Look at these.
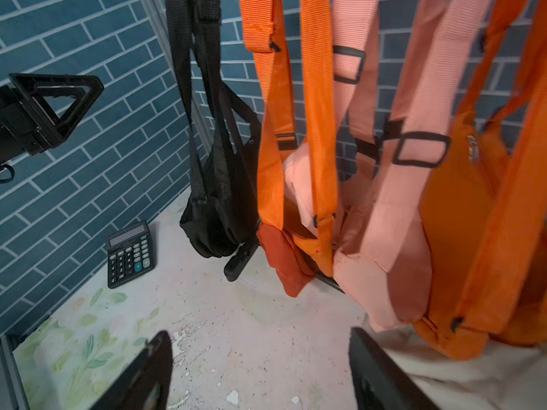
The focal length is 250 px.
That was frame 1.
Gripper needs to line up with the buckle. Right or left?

right

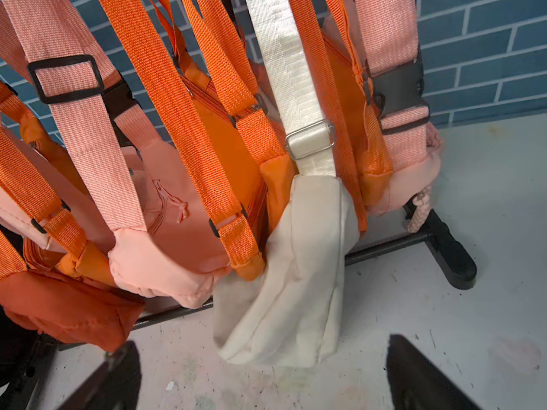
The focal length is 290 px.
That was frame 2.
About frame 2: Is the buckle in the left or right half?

left

